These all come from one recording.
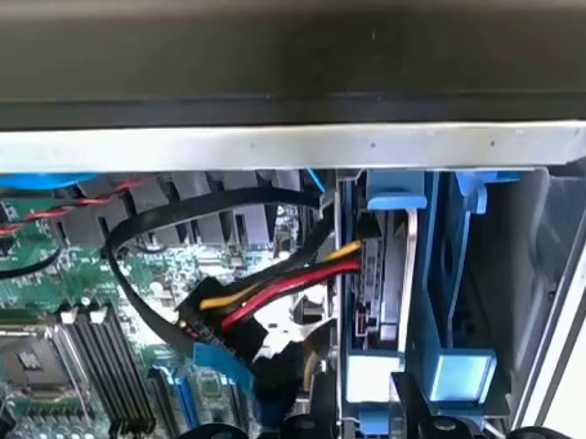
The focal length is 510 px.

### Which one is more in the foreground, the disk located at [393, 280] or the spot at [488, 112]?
The spot at [488, 112].

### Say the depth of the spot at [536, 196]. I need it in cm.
17.5 cm.

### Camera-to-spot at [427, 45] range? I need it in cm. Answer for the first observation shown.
10.6 cm.

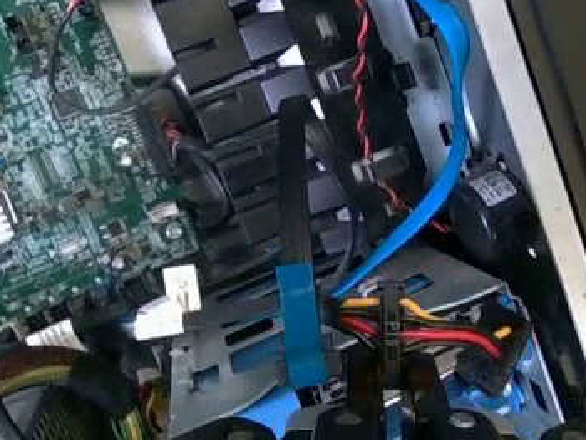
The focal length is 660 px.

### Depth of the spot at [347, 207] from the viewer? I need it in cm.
24.6 cm.

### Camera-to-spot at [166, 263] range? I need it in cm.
32.0 cm.

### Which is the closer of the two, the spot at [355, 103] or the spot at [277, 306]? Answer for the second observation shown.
The spot at [355, 103].

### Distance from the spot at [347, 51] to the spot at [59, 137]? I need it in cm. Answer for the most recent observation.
14.5 cm.

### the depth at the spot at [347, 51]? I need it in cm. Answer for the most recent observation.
23.6 cm.

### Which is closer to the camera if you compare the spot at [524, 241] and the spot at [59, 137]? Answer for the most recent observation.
The spot at [524, 241].

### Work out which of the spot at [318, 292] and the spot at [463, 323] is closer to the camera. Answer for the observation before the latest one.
The spot at [463, 323].

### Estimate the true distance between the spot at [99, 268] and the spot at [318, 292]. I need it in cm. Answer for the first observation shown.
16.3 cm.

